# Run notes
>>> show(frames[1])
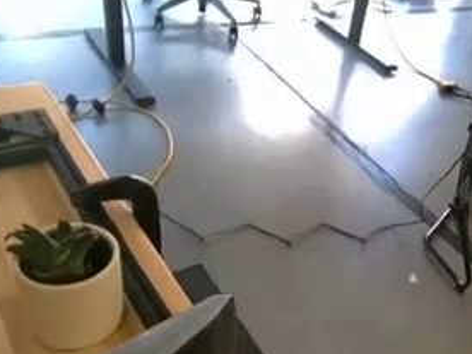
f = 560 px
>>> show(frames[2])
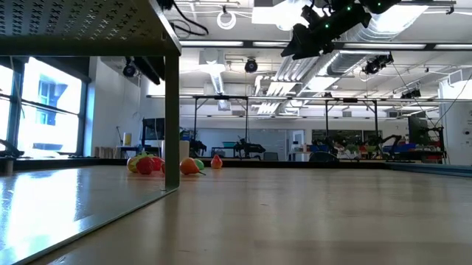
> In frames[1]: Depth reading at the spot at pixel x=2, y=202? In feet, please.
2 ft
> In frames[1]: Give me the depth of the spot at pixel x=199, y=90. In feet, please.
9 ft
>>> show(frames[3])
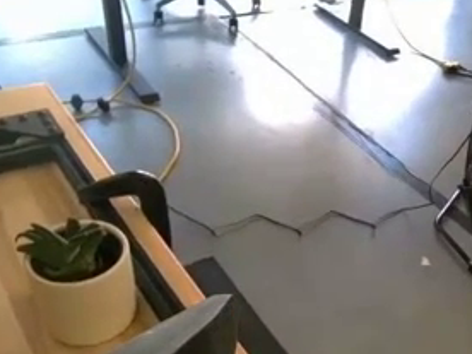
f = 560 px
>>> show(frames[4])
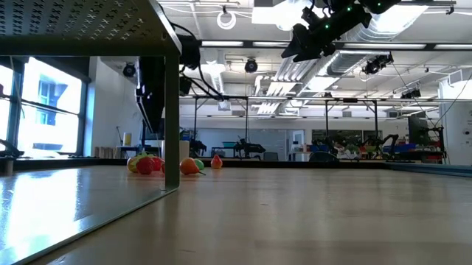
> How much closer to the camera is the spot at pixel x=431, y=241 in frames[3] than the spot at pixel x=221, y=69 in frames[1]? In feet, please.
4 ft
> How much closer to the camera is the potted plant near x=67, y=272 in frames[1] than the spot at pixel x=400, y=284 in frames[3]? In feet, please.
4 ft
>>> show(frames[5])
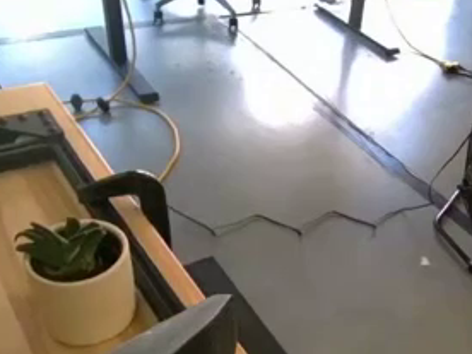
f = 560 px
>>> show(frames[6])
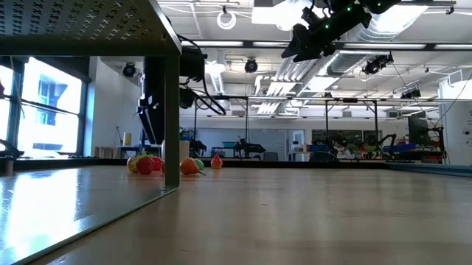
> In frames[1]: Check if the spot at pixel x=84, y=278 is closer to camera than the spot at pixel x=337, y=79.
yes
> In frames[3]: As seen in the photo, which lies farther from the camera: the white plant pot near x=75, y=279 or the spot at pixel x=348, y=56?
the spot at pixel x=348, y=56
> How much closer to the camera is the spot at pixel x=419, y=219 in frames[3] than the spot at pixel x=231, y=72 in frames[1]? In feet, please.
3 ft
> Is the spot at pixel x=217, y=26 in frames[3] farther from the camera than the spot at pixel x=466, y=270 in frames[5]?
yes
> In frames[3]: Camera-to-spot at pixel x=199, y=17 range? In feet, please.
11 ft
